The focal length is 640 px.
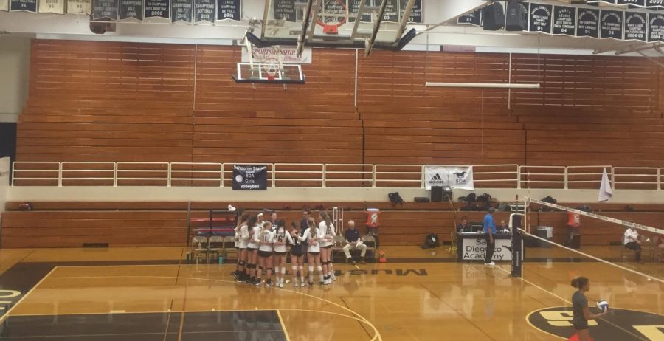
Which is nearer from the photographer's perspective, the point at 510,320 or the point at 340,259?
the point at 510,320

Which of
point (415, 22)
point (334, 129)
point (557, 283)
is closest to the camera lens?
point (557, 283)

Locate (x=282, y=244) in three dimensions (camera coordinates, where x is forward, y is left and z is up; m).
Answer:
(15.05, 1.15, -1.75)

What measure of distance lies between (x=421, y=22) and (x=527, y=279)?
8.18m

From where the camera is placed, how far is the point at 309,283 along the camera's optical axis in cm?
1541

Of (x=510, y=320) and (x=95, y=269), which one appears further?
(x=95, y=269)

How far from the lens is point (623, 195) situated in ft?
76.9

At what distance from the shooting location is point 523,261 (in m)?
19.5

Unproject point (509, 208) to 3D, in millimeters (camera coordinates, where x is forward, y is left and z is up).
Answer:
(22516, -6250, -1338)

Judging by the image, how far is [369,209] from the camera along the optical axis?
21828mm

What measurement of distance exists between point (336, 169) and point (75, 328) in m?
14.6

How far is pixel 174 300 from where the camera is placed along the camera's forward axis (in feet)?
44.8

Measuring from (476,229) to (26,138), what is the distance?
16.6 meters

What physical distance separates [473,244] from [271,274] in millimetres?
6599

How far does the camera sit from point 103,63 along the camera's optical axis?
2538 centimetres

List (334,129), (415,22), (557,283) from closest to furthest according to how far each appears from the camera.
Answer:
(557,283) → (415,22) → (334,129)

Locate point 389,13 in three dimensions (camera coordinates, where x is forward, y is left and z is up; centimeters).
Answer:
(1270, -114, 311)

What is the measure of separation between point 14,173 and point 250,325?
53.0 feet

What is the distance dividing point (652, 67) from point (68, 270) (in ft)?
80.7

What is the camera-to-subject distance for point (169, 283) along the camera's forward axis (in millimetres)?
15570

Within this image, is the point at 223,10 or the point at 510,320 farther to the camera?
the point at 223,10

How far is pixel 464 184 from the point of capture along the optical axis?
2341cm

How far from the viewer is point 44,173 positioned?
2342cm
